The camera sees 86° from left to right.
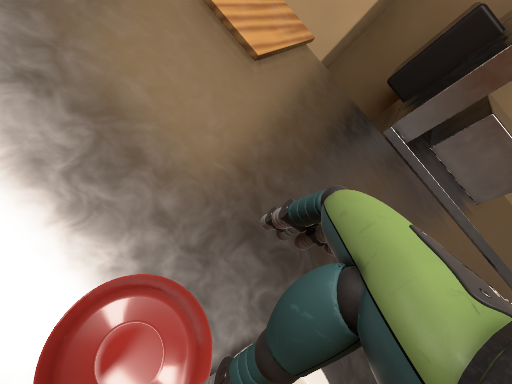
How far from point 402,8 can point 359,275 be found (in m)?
2.019

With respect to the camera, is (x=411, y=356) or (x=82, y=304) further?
(x=82, y=304)

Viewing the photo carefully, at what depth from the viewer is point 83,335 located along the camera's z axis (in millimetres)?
306

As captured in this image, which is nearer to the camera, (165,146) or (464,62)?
(165,146)

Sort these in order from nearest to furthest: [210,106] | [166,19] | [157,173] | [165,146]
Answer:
[157,173]
[165,146]
[210,106]
[166,19]

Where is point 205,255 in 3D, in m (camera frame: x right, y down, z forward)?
(-0.081, 0.102, 0.444)

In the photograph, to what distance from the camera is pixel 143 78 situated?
0.535 meters

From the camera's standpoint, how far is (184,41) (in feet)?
2.156

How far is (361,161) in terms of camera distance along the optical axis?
897 millimetres

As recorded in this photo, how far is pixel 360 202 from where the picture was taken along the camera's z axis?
11.7 centimetres

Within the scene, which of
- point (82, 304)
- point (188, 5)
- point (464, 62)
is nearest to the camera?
point (82, 304)

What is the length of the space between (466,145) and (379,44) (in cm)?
91.2

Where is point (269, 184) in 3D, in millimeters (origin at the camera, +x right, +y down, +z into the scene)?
(30, -16, 603)

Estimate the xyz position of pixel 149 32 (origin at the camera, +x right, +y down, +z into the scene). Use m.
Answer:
(-0.233, -0.349, 0.603)

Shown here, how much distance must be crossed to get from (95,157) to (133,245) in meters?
0.147

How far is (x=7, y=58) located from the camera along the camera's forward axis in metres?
0.406

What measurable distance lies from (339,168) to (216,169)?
0.414m

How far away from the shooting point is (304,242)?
0.724 ft

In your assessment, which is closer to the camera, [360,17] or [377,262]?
[377,262]

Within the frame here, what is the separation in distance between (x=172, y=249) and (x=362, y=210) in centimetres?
36.0

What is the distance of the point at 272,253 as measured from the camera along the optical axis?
0.523 meters

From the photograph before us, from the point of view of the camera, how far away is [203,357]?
34.7cm

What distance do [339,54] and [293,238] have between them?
1.467 meters
